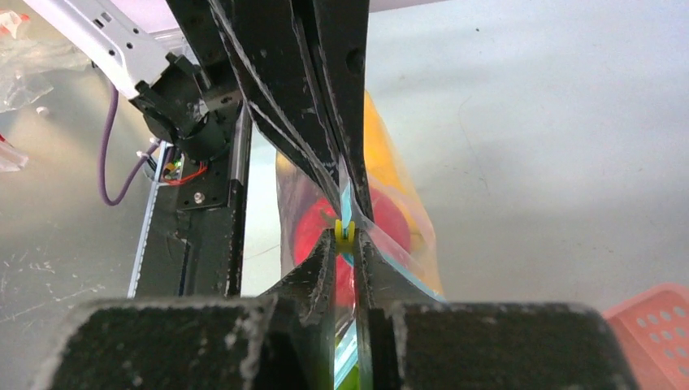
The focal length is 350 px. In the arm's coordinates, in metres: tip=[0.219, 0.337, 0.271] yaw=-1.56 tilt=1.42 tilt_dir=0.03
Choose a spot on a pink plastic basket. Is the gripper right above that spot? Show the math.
Pink plastic basket: at (649, 320)
Going straight down, the gripper lands at: (375, 334)
Gap right in the picture ~ 0.250 m
Gap up in the picture ~ 0.001 m
Picture right, in the arm's axes = (cos(yaw), sin(yaw)) = (cos(-1.56), sin(-1.56)) = (0.011, -1.000)
Picture up, in the arm's axes = (-sin(yaw), cos(yaw)) = (1.000, 0.011)
Move = gap right * picture right + gap up * picture up = 0.250 * (0.011, -1.000) + 0.001 * (1.000, 0.011) = (0.004, -0.250) m
Goal = tip + move = (0.219, 0.337) + (0.004, -0.250) = (0.223, 0.087) m
Length of the move = sqrt(0.004**2 + (-0.250)**2) = 0.250 m
Lined up (within 0.02 m)? 0.250 >= 0.02, so no
